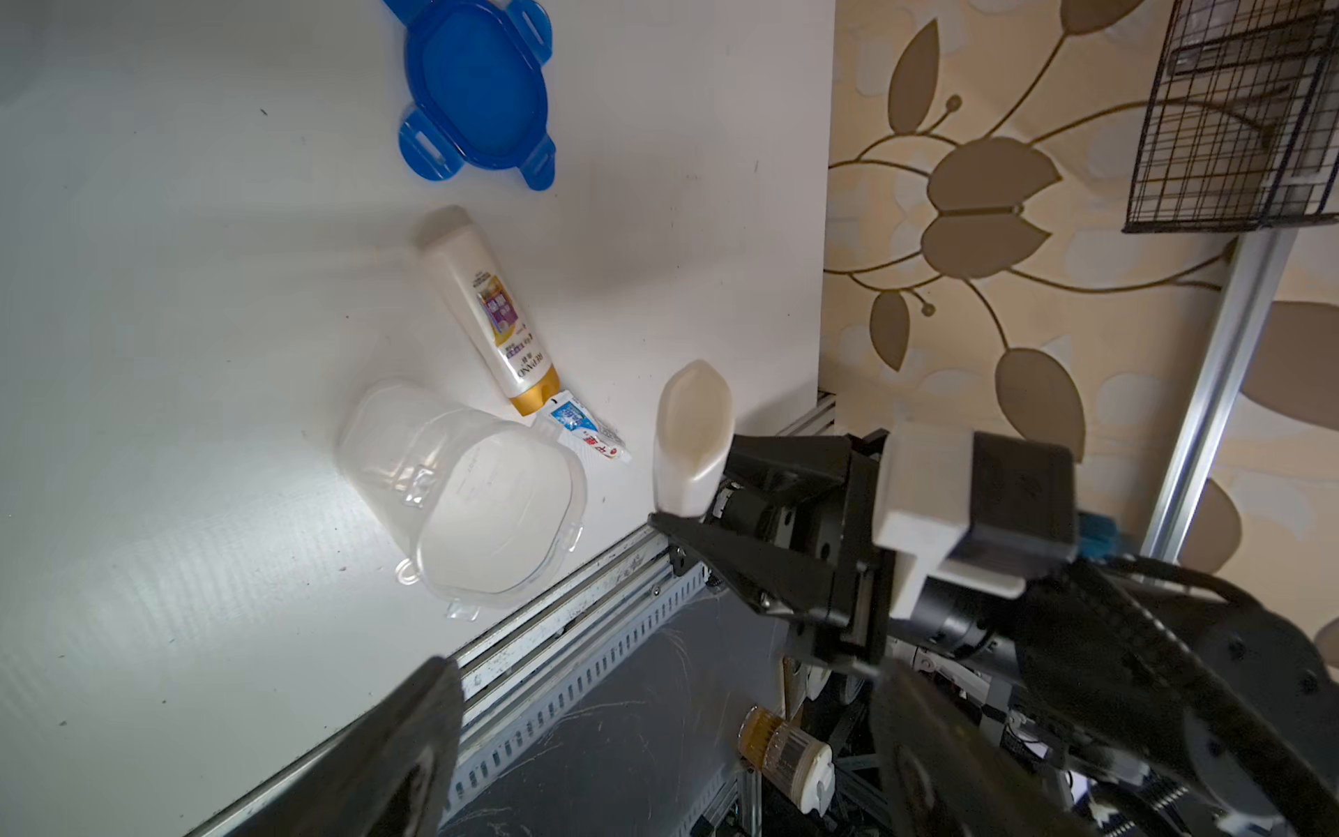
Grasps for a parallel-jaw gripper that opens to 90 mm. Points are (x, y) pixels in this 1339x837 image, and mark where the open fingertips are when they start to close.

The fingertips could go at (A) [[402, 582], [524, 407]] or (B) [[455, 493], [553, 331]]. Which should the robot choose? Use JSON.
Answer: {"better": "A", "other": "finger_hits_object"}

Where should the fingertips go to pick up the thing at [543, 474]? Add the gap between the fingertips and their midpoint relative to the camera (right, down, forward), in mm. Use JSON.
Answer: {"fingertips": [[413, 585], [531, 413]], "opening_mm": 90, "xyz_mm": [-91, 34, 223]}

